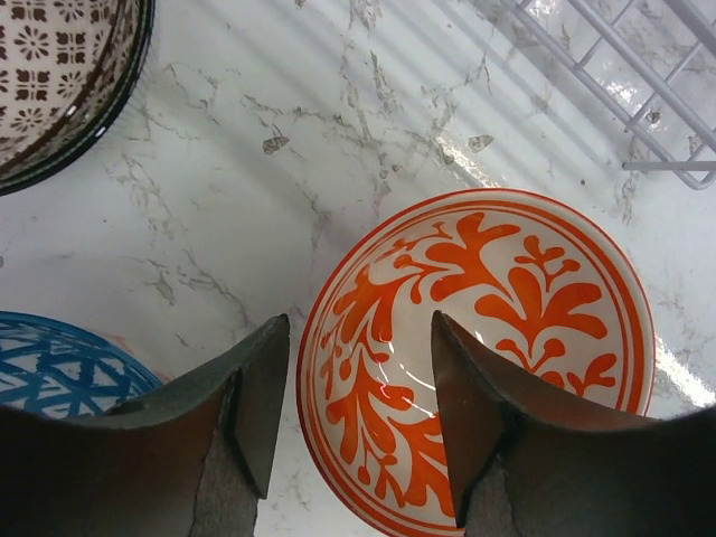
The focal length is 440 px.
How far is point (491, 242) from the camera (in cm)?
15.7
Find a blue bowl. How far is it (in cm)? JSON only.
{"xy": [60, 371], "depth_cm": 15.9}
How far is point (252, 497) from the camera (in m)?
0.099
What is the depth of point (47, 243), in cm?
16.6
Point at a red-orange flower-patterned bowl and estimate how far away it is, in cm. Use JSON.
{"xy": [516, 265], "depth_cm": 16.3}
